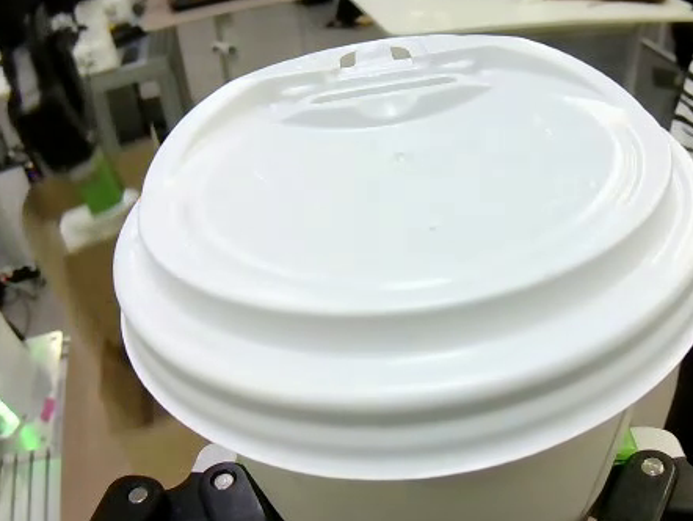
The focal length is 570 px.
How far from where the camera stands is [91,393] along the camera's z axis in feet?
2.079

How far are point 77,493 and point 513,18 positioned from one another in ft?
5.161

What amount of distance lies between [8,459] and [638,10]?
2054 millimetres

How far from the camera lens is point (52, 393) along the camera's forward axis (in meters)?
0.803

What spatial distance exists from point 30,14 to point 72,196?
0.319ft

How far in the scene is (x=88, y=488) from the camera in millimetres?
532

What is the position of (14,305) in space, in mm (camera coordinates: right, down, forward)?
(-1441, 201, 2185)

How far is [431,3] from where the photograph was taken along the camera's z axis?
1661 millimetres

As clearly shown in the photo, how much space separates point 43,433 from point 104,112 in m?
1.558

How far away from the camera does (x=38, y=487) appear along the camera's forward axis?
0.688m

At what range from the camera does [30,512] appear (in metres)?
0.658

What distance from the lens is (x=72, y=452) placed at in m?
0.568

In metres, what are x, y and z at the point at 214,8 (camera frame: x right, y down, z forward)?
(-0.482, -0.875, 1.841)

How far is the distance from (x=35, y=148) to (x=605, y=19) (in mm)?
1721

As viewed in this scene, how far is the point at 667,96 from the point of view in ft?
9.415

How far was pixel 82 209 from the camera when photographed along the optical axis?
279 millimetres

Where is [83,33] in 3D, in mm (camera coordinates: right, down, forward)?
(-975, -806, 1819)

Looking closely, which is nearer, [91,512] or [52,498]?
[91,512]

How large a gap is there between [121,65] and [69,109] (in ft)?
6.335
